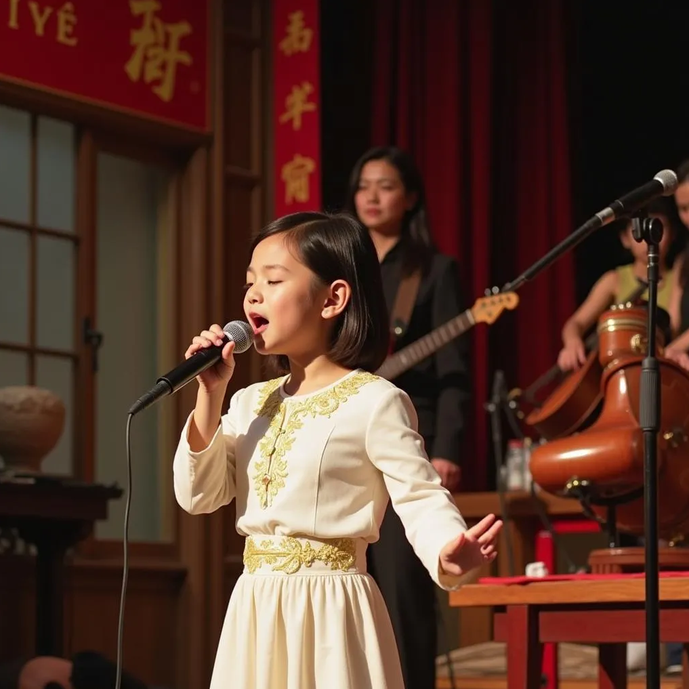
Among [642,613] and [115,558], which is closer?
[642,613]

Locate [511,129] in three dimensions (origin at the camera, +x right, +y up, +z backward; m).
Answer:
(0.65, 0.84, -10.20)

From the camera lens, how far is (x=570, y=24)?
10016 mm

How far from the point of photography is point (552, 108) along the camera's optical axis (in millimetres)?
9875

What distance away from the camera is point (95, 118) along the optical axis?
8539 millimetres

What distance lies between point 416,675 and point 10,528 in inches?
107

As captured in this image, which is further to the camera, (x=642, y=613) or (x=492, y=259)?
(x=492, y=259)

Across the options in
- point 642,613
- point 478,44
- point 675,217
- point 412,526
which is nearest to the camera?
point 412,526

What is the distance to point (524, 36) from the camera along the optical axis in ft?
33.2

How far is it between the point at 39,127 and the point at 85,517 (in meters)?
1.88

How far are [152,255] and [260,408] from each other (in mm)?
5645

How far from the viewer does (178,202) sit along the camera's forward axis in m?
9.30

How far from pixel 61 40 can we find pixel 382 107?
6.94 feet

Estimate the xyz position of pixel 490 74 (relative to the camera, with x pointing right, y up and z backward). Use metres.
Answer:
(0.54, 1.00, -9.70)

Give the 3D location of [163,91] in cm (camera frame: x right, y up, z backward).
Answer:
(-61, 85, -884)

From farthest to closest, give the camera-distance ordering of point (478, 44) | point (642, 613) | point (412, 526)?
1. point (478, 44)
2. point (642, 613)
3. point (412, 526)

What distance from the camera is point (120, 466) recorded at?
8.73m

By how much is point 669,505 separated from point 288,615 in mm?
1559

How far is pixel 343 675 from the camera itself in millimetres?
3197

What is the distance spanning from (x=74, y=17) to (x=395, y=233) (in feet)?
8.54

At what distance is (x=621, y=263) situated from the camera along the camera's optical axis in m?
10.1

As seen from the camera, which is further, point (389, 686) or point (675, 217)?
point (675, 217)

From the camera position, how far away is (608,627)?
4.40 metres
